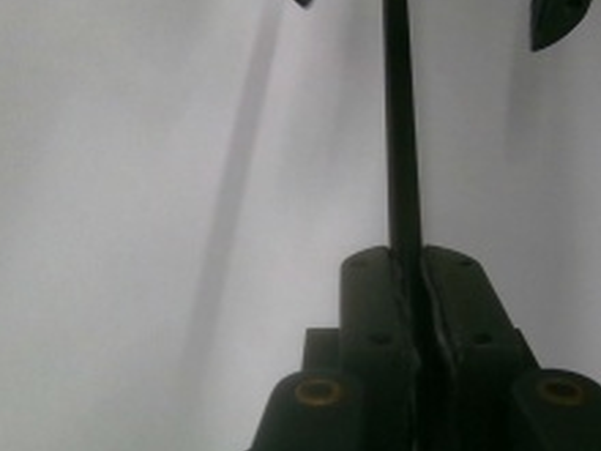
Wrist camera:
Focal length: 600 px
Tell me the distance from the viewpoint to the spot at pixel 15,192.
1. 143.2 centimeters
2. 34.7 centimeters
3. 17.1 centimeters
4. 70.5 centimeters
3. 17.1 centimeters
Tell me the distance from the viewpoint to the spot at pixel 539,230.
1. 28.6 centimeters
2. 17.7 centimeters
2. 17.7 centimeters
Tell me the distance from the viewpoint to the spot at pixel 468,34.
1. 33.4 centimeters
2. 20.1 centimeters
2. 20.1 centimeters
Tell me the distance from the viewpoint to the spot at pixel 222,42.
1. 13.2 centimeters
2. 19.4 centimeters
2. 19.4 centimeters
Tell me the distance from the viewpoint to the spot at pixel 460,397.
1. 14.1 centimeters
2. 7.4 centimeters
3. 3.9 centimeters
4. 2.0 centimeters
2. 7.4 centimeters
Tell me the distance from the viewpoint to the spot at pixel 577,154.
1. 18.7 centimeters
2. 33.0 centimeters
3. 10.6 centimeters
1. 18.7 centimeters
